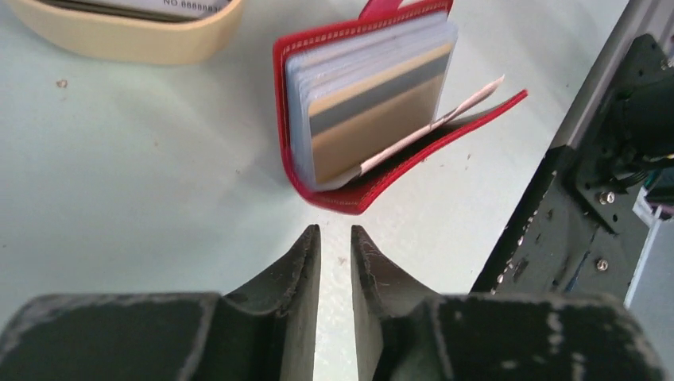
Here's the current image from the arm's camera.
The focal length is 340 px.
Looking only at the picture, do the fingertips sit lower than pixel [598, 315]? no
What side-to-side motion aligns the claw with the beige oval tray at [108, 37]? left by 0.091 m
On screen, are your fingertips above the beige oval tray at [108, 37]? no
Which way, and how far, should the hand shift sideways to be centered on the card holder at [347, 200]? right by 0.005 m
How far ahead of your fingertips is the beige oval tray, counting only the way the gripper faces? 0.053 m
